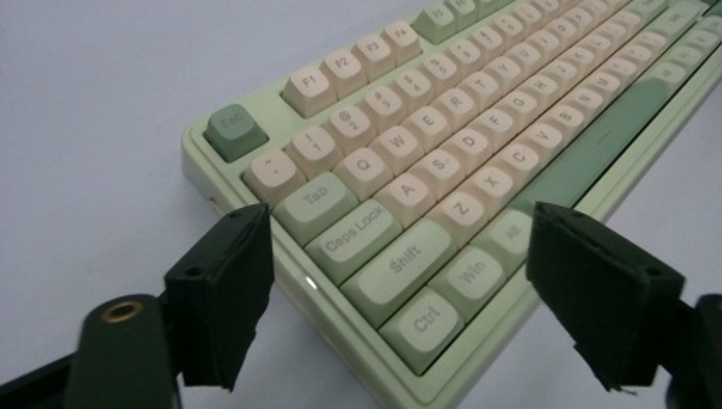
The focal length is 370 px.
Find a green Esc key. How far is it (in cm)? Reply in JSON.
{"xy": [234, 133], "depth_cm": 14.1}
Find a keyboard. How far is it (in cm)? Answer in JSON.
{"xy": [503, 106], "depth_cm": 16.9}
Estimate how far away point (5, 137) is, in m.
0.184
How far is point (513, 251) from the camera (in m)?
0.129
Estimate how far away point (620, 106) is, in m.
0.175
